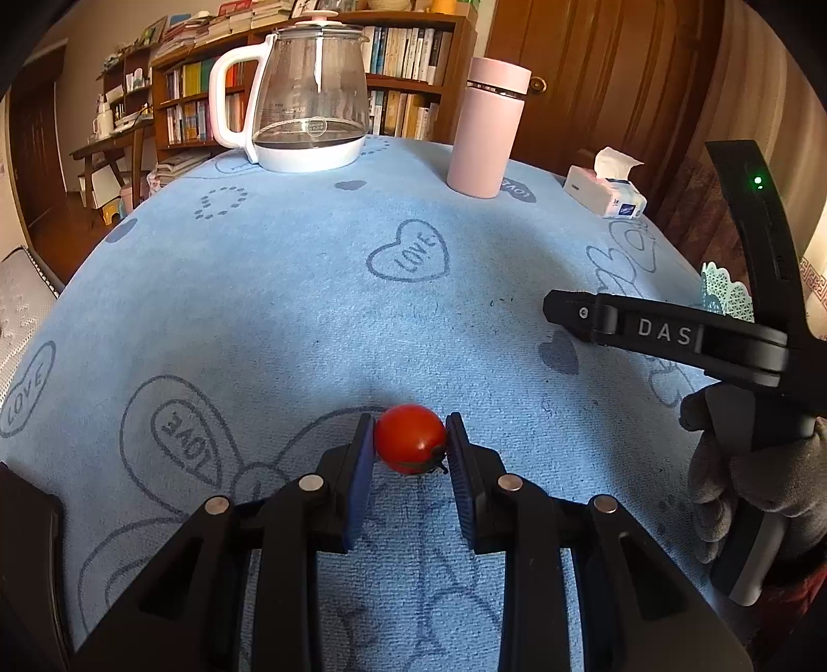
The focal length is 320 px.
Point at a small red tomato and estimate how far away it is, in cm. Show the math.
Position in the image: (409, 438)
Edge pixels: (408, 403), (411, 475)
Size in the image = √((411 - 408)² + (475 - 403)²) = 72 px
Real size ≈ 2.6 cm
Distance from the camera = focal length × real size / size in the image = 320 × 2.6 / 72 = 11.6 cm
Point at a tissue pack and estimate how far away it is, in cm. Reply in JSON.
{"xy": [605, 191], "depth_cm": 35.5}
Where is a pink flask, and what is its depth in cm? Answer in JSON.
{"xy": [488, 124], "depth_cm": 26.1}
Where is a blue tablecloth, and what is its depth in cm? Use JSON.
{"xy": [310, 289], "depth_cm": 18.5}
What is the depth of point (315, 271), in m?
0.20
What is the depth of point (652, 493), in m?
0.12
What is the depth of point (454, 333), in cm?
18.1
